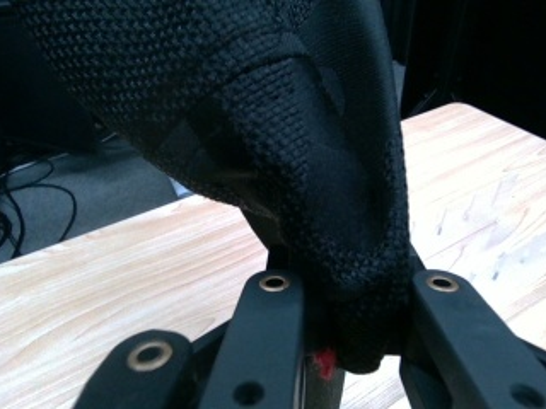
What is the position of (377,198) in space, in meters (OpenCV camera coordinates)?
(0.023, -0.001, 0.078)

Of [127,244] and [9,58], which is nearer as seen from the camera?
[127,244]

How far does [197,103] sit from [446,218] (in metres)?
0.395

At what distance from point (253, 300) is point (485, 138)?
0.571 m

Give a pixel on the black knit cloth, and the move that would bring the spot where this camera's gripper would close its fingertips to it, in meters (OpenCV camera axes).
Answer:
(280,128), offset (-0.017, -0.021, -0.040)

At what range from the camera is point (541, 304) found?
314 millimetres

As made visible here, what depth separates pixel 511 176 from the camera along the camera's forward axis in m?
0.456

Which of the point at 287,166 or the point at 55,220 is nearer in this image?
the point at 287,166

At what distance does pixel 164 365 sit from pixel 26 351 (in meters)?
0.333

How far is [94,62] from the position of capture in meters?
0.069

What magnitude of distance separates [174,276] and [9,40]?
4.780 feet

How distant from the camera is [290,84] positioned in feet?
0.233

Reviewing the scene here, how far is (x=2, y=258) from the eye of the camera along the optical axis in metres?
1.274

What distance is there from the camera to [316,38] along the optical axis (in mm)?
82

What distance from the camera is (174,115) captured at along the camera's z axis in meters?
0.071

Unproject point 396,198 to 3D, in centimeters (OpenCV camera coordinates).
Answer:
(2.6, -0.1, 7.6)

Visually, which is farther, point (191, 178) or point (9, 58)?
point (9, 58)

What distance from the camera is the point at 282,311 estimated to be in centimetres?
6.6
